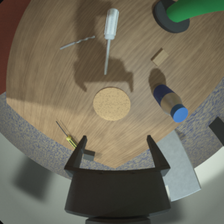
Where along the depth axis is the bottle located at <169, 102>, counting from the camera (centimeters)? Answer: 15 centimeters.
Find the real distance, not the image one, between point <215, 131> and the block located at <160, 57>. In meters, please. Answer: 2.24 meters.
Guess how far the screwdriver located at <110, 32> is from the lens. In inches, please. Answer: 6 inches.
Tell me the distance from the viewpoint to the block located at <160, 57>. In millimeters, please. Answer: 178 millimeters.
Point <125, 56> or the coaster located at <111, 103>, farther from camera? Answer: The coaster located at <111, 103>.
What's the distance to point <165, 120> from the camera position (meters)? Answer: 0.28 meters.
